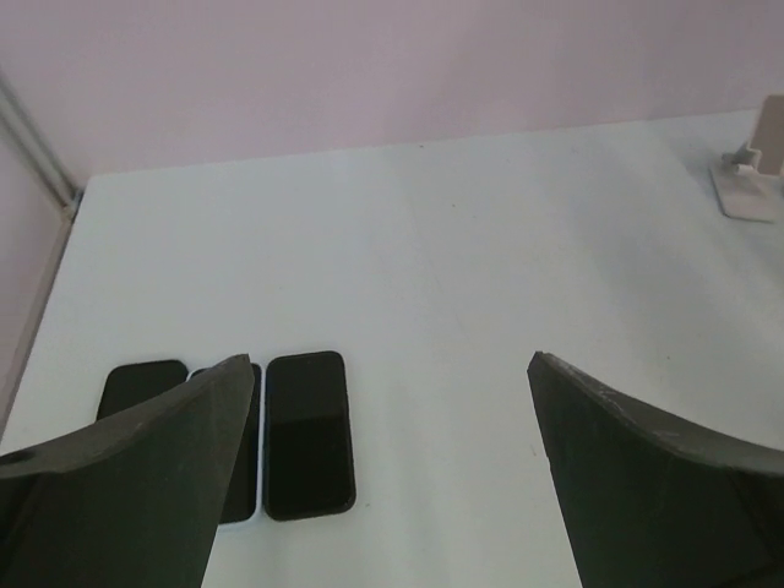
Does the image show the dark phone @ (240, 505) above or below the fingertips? below
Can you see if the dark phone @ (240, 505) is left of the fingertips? yes
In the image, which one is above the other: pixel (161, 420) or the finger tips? the finger tips
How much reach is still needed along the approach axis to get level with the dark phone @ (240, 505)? 3.5 cm
